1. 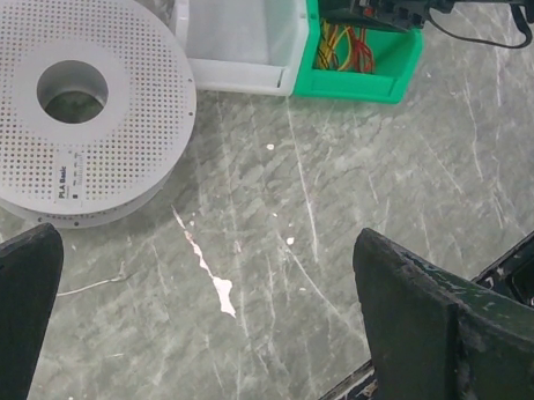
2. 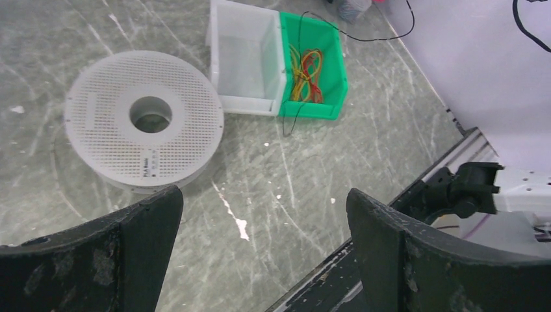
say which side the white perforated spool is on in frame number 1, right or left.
left
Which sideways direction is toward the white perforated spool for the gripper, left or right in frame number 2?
left
